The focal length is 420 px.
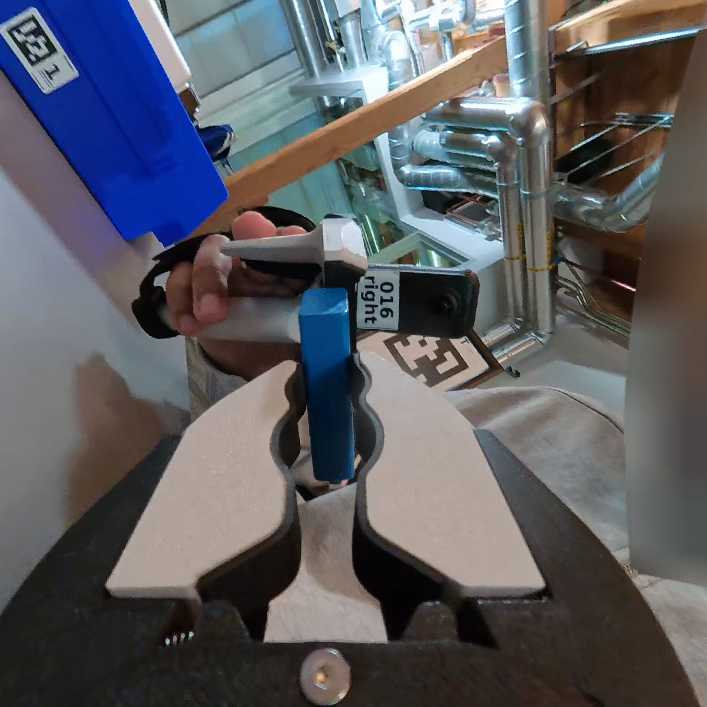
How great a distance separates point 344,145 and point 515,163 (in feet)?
3.520

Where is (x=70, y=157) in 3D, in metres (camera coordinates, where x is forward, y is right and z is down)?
(0.341, -0.227, -0.154)

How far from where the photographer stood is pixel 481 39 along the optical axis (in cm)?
332.5

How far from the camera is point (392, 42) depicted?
372.7 centimetres

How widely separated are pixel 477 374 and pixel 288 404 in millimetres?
939

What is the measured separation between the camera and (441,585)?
0.062 metres

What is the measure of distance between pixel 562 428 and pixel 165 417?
308 millimetres

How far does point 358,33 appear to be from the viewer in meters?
4.848

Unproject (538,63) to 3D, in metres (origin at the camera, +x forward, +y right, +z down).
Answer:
(2.585, 1.034, -1.602)

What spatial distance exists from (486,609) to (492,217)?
400.1 cm

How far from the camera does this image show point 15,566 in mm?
104

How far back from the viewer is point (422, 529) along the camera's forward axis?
0.071 meters

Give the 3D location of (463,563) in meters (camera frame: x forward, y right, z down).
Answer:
(0.065, 0.017, 0.034)

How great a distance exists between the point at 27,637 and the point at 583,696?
73 millimetres

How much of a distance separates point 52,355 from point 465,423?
174 mm

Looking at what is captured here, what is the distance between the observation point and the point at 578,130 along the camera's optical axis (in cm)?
337.2

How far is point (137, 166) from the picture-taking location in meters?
0.355

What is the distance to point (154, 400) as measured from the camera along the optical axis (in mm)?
253
